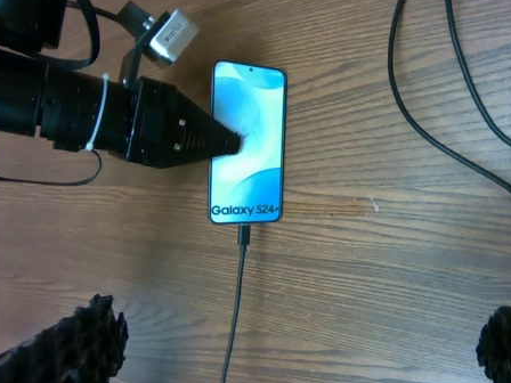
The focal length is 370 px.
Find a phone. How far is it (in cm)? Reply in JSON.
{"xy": [250, 87], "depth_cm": 37.2}
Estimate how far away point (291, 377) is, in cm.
39.7
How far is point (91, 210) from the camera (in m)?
0.55
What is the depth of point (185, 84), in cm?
45.6
